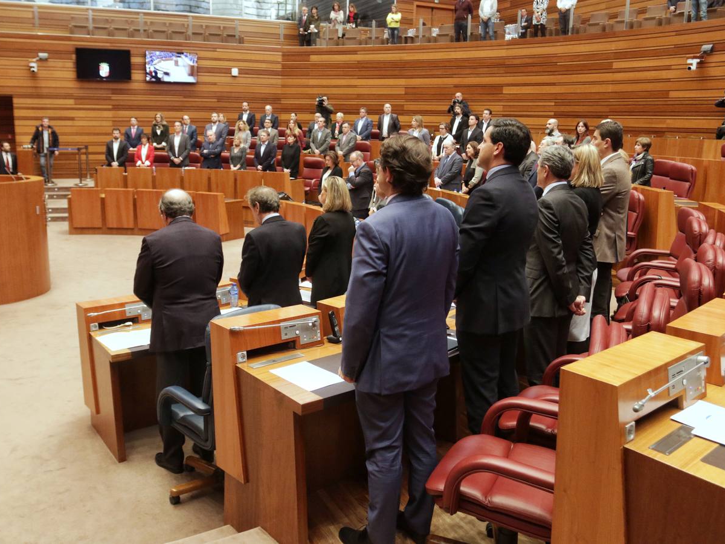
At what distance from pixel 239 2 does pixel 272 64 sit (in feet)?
4.97

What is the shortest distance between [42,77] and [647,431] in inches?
552

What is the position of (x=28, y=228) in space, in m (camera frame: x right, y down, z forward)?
(-3.16, -0.41, 6.22)

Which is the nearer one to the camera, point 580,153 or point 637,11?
point 580,153

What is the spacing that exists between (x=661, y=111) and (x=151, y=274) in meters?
9.14

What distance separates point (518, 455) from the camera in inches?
77.9

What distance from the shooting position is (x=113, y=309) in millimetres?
3468

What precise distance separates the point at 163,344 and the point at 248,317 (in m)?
0.87

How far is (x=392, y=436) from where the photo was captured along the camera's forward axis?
1.94 metres

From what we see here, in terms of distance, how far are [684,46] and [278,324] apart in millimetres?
9337

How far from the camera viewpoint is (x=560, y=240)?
286 cm

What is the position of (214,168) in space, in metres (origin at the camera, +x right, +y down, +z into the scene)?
(-2.40, -1.68, 10.70)

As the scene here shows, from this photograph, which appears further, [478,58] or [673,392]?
[478,58]

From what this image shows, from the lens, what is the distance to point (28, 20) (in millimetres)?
12850

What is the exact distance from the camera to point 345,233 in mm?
3763

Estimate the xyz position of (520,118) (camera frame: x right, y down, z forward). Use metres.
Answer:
(2.79, -2.71, 11.77)

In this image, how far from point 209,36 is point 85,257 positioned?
7.71 metres

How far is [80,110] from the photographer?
43.6 feet

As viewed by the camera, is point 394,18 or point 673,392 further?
point 394,18

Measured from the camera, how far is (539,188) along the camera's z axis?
4009 millimetres

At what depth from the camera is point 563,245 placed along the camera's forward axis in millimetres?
2971

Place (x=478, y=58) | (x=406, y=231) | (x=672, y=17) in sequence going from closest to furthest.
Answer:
(x=406, y=231) < (x=672, y=17) < (x=478, y=58)

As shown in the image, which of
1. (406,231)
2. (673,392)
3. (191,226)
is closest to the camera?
(673,392)
